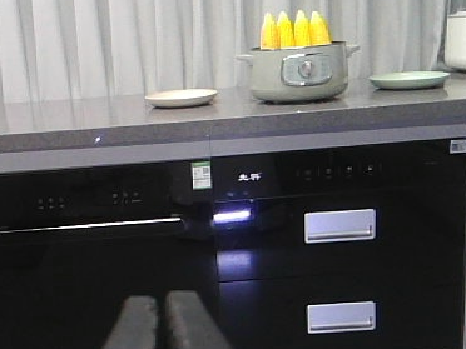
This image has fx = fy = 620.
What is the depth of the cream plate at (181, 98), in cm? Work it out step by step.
Actual span: about 18.3 cm
Endpoints: (145, 98), (213, 98)
Apparent span = 213 - 145 = 68 px
Distance = focal length * actual span / apparent span = 620 * 18.3 / 68 = 166.9 cm
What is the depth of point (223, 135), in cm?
140.0
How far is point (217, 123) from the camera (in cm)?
139.1
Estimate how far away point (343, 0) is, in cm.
194.1
